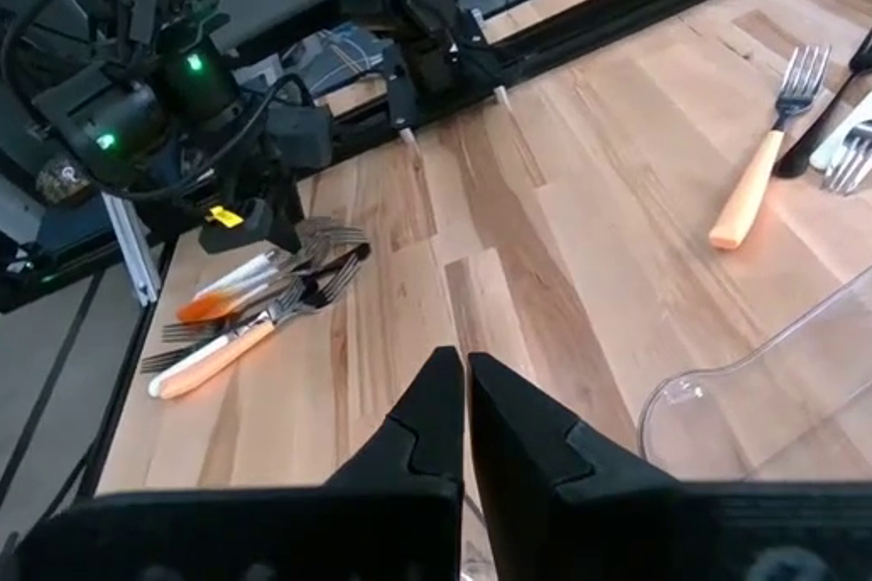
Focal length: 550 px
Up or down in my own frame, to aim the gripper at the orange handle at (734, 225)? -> down
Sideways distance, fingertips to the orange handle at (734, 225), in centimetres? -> 18.6 to the right
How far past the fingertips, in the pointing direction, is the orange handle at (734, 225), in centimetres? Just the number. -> 23.9
